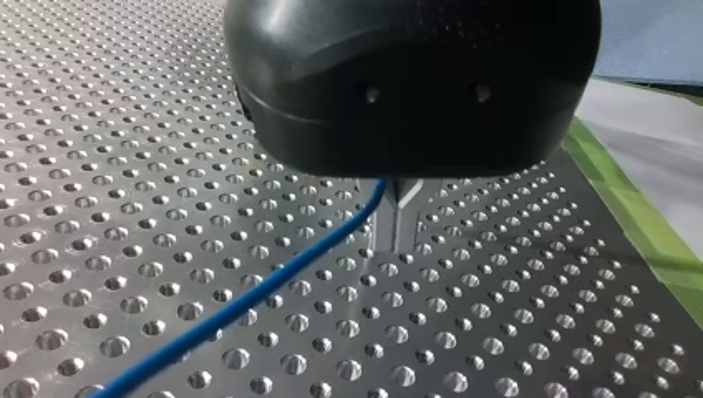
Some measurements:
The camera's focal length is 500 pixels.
I need to know which is nearer the camera, the spot at pixel column 113, row 299 or the spot at pixel column 601, row 264.
Answer: the spot at pixel column 113, row 299
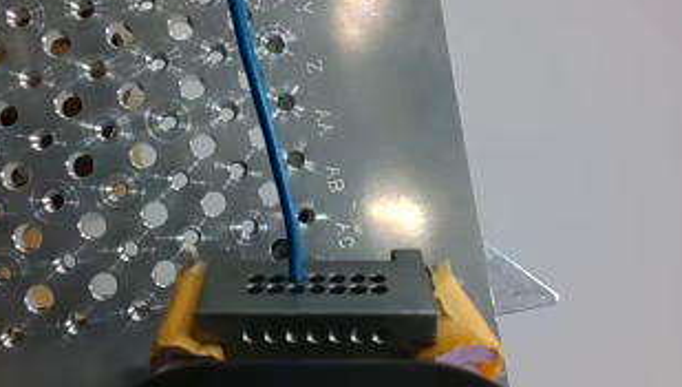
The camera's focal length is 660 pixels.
I need to know which is nearer the camera, the black connector located at column 318, row 308 or the spot at pixel column 312, row 63.
Answer: the black connector located at column 318, row 308
